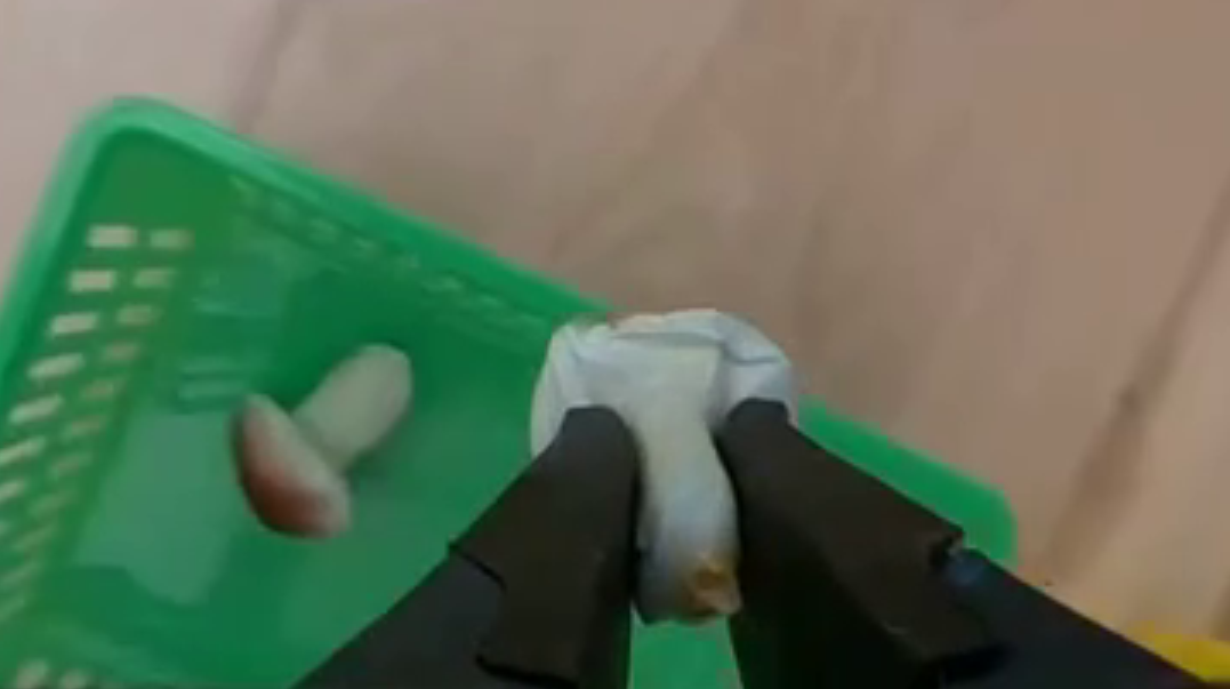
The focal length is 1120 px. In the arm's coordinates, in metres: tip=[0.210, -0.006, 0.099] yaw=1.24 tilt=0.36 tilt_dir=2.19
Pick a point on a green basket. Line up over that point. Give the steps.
Green basket: pixel (90, 577)
Where the gripper would land: (499, 352)
Offset right in the picture ≈ -0.075 m
Offset up in the picture ≈ -0.041 m
Picture right, in the arm's axes = (cos(yaw), sin(yaw)) = (cos(1.24), sin(1.24)) = (0.325, 0.946)
Picture up, in the arm's axes = (-sin(yaw), cos(yaw)) = (-0.946, 0.325)
Move = offset right × picture right + offset up × picture up = -0.075 × (0.325, 0.946) + (-0.041) × (-0.946, 0.325) = (0.014, -0.084) m
Goal = tip + move = (0.210, -0.006) + (0.014, -0.084) = (0.224, -0.090) m
Length of the move = √(0.014² + (-0.084)²) = 0.085 m
Already lined up (within 0.02 m)? 0.085 ≥ 0.02, so no
